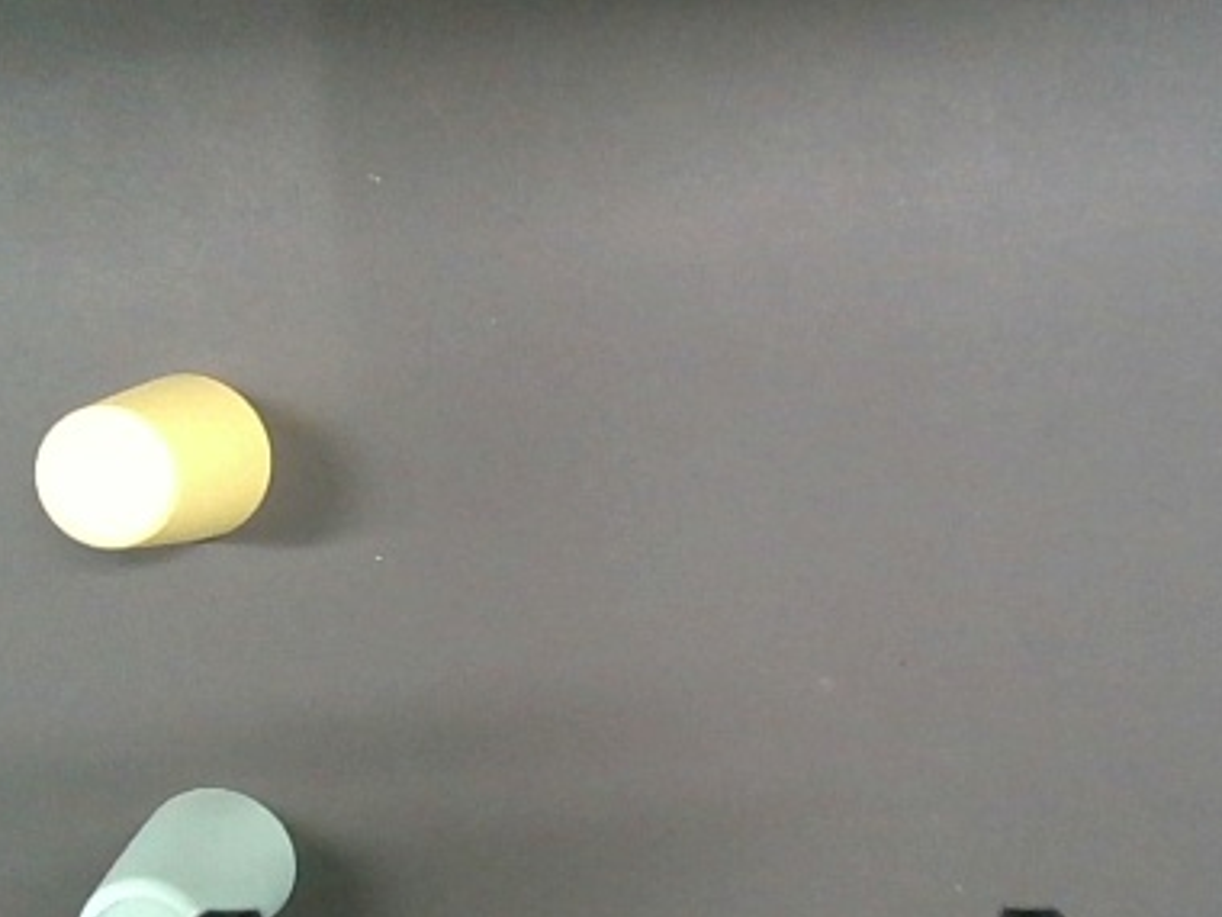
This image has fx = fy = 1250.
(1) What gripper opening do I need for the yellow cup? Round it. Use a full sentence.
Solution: The span of the yellow cup from edge to edge is 0.06 meters.
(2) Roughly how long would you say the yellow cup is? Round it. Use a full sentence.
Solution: The real-world length of the yellow cup comes to approximately 0.10 meters.
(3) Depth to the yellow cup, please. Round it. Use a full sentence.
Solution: Seen from the camera, the yellow cup lies at a depth of 0.49 meters.
